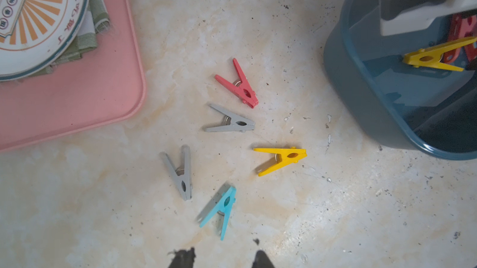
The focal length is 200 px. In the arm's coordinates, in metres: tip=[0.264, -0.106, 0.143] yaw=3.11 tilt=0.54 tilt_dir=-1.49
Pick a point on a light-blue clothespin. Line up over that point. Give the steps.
Light-blue clothespin: pixel (222, 207)
Going straight down, the gripper lands at: (221, 199)
Offset right in the image ≈ 0.001 m
Offset up in the image ≈ -0.008 m
Image right, in the arm's axes = (cos(yaw), sin(yaw)) = (cos(3.11), sin(3.11)) = (-1.000, 0.032)
Image up, in the arm's axes = (-sin(yaw), cos(yaw)) = (-0.032, -1.000)
Move = offset right * image right + offset up * image up = 0.001 * (-1.000, 0.032) + (-0.008) * (-0.032, -1.000) = (-0.001, 0.008) m
Goal = tip + move = (0.264, -0.106) + (-0.001, 0.008) = (0.263, -0.098) m
Length of the move = sqrt((-0.001)^2 + 0.008^2) = 0.008 m
Already lined up (within 0.02 m)? 0.008 < 0.02, so yes
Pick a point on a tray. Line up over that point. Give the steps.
Tray: pixel (93, 92)
Going straight down, the gripper lands at: (221, 199)
Offset right in the image ≈ -0.154 m
Offset up in the image ≈ 0.115 m
Image right, in the arm's axes = (cos(yaw), sin(yaw)) = (cos(3.11), sin(3.11)) = (-1.000, 0.032)
Image up, in the arm's axes = (-sin(yaw), cos(yaw)) = (-0.032, -1.000)
Move = offset right * image right + offset up * image up = -0.154 * (-1.000, 0.032) + 0.115 * (-0.032, -1.000) = (0.150, -0.120) m
Goal = tip + move = (0.264, -0.106) + (0.150, -0.120) = (0.414, -0.226) m
Length of the move = sqrt(0.150^2 + (-0.120)^2) = 0.192 m
Already lined up (within 0.02 m)? 0.192 >= 0.02, so no
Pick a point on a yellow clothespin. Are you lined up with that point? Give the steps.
Yellow clothespin: pixel (426, 58)
Going straight down, the gripper lands at: (221, 199)
Offset right in the image ≈ 0.205 m
Offset up in the image ≈ 0.136 m
Image right, in the arm's axes = (cos(yaw), sin(yaw)) = (cos(3.11), sin(3.11)) = (-1.000, 0.032)
Image up, in the arm's axes = (-sin(yaw), cos(yaw)) = (-0.032, -1.000)
Move = offset right * image right + offset up * image up = 0.205 * (-1.000, 0.032) + 0.136 * (-0.032, -1.000) = (-0.209, -0.129) m
Goal = tip + move = (0.264, -0.106) + (-0.209, -0.129) = (0.055, -0.235) m
Length of the move = sqrt((-0.209)^2 + (-0.129)^2) = 0.246 m
Lined up (within 0.02 m)? 0.246 >= 0.02, so no
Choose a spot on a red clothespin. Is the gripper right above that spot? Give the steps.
Red clothespin: pixel (241, 90)
Going straight down, the gripper lands at: (221, 199)
Offset right in the image ≈ 0.022 m
Offset up in the image ≈ 0.110 m
Image right, in the arm's axes = (cos(yaw), sin(yaw)) = (cos(3.11), sin(3.11)) = (-1.000, 0.032)
Image up, in the arm's axes = (-sin(yaw), cos(yaw)) = (-0.032, -1.000)
Move = offset right * image right + offset up * image up = 0.022 * (-1.000, 0.032) + 0.110 * (-0.032, -1.000) = (-0.026, -0.109) m
Goal = tip + move = (0.264, -0.106) + (-0.026, -0.109) = (0.238, -0.215) m
Length of the move = sqrt((-0.026)^2 + (-0.109)^2) = 0.112 m
Lined up (within 0.02 m)? 0.112 >= 0.02, so no
